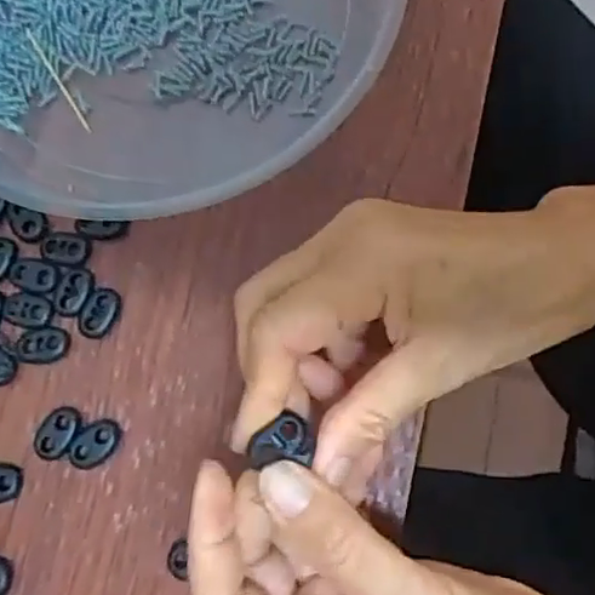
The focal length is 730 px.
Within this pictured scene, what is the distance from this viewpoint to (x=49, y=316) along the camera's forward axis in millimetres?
326

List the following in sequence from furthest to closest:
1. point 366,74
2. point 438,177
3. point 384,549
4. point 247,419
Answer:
point 438,177
point 366,74
point 247,419
point 384,549

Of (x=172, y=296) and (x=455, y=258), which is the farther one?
(x=172, y=296)

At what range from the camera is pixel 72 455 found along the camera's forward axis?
313mm

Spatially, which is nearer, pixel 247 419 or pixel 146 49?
pixel 247 419

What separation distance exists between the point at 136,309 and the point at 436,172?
150 millimetres

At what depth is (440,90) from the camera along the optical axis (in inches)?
13.41

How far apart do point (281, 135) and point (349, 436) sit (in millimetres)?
154

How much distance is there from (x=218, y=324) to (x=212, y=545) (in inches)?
4.38

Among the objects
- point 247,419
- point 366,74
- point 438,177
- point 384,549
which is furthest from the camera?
point 438,177

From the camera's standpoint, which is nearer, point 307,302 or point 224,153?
point 307,302

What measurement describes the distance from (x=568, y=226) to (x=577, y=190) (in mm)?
29

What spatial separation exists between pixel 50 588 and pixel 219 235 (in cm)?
15.9

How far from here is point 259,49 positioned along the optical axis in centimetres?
33.9

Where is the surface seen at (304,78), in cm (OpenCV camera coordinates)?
(0.3, -10.2, 33.4)

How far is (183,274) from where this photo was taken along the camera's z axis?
0.33 meters

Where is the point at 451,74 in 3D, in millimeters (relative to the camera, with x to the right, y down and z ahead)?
(74, -107, 341)

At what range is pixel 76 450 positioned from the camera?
31.3cm

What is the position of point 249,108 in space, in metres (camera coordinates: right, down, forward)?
(-0.022, -0.088, 0.336)

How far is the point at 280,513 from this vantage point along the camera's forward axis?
23.2 cm

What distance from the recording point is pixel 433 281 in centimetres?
22.9

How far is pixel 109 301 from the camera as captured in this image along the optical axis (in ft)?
1.07

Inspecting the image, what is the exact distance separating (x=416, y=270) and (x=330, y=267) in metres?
0.03
